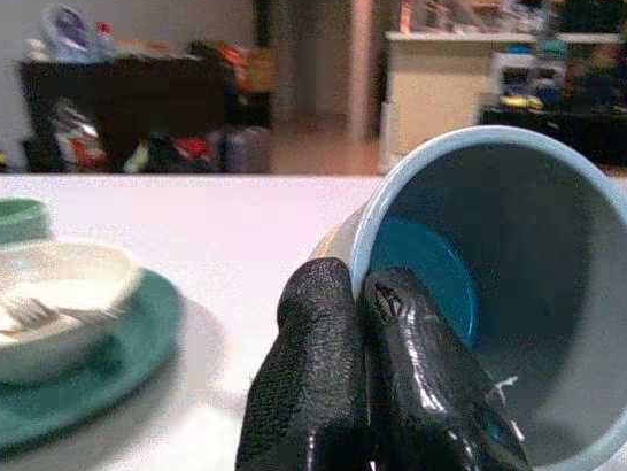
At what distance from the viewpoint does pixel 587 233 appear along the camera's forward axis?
119 mm

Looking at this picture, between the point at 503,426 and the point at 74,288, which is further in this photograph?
the point at 74,288

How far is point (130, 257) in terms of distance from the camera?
0.35 meters

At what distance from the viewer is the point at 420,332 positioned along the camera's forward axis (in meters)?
0.07

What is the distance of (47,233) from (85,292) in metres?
0.13

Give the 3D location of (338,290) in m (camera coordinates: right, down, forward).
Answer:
(0.004, 0.009, 0.078)

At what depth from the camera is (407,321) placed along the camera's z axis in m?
0.07

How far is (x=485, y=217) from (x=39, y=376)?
29.0cm

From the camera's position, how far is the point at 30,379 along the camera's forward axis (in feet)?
0.97

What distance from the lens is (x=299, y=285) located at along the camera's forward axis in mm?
81

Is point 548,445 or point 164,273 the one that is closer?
point 548,445

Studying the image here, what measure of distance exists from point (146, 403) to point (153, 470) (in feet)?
0.17

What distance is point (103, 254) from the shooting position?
36.4 cm

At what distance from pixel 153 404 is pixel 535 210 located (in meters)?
0.27

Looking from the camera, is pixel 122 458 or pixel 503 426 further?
pixel 122 458

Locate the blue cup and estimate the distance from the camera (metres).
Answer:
(521, 311), 0.144 metres

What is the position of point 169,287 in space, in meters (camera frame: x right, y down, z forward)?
(-0.122, 0.044, 0.397)

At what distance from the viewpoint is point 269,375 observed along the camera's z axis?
0.06 metres
